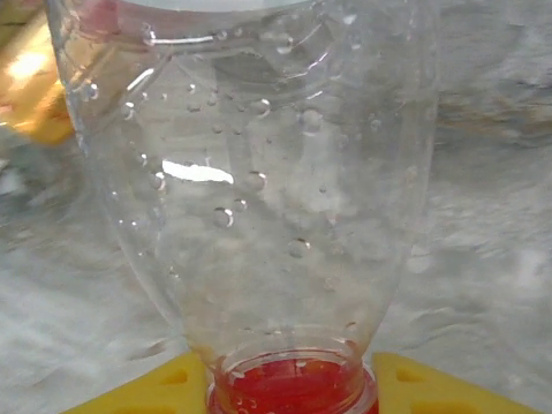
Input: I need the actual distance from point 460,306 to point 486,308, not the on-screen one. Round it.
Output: 1 centimetre
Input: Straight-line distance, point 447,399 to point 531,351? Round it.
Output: 14 centimetres
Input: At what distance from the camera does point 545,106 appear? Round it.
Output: 19 centimetres
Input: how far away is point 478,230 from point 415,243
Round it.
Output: 3 centimetres
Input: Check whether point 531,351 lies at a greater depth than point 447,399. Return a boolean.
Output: true
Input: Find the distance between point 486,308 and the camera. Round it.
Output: 19 centimetres
